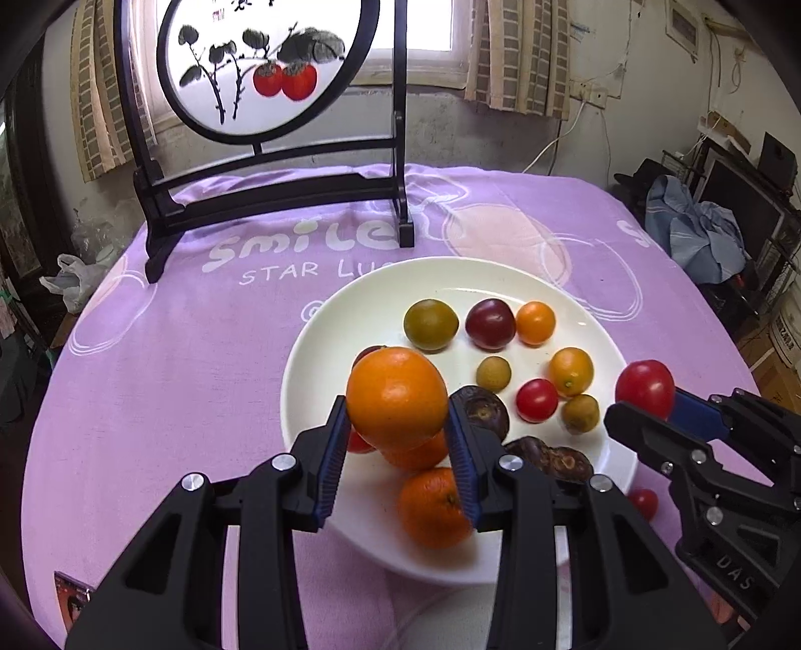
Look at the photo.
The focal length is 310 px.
Q: Someone meant to say 'the right one' of the small round orange citrus fruit at (396, 396) and the red tomato at (644, 384), as the camera sees them, but said 'the left one' by mistake. Which did they intend, the small round orange citrus fruit at (396, 396) or the red tomato at (644, 384)?
[1] the small round orange citrus fruit [2] the red tomato
A: 2
Q: Moving a pointer leftward across the image, is the red tomato at (644, 384) reached after the small round orange citrus fruit at (396, 396)?
[1] no [2] yes
A: 1
